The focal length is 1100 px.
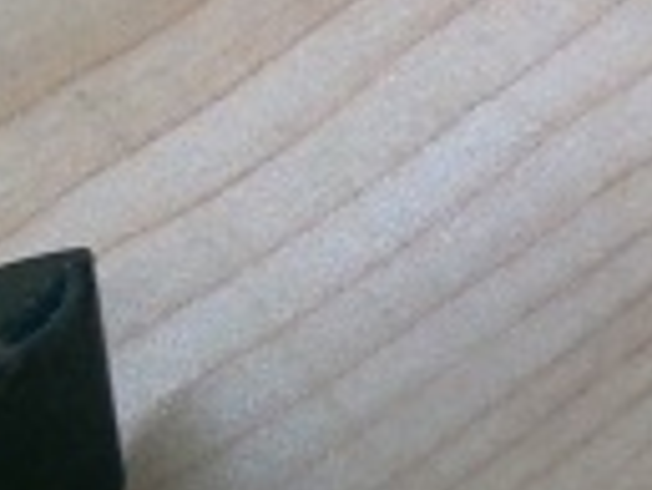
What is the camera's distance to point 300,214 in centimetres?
11.4

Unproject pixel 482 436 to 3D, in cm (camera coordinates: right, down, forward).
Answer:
(1.5, 1.8, 10.0)

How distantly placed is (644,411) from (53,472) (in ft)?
0.171

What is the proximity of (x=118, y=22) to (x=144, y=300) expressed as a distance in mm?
35

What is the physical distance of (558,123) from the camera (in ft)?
0.378

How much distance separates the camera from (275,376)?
10.6 cm

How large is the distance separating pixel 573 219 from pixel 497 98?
0.017 m

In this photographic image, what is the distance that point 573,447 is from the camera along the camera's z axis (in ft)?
0.324

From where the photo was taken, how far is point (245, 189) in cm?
11.6

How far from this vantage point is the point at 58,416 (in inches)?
3.35

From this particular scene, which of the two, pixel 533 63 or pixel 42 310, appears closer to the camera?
pixel 42 310

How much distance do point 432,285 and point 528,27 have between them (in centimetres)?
3.3

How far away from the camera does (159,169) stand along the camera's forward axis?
118 mm

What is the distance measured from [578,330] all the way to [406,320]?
17 millimetres

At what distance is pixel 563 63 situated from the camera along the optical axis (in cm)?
11.9

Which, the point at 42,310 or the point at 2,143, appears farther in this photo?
the point at 2,143

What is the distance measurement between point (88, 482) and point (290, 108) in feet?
0.156

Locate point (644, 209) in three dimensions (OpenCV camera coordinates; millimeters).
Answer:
(33, -4, 109)

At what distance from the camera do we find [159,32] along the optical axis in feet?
0.416

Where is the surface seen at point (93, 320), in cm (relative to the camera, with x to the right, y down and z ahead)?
(-1.8, 0.6, 9.1)
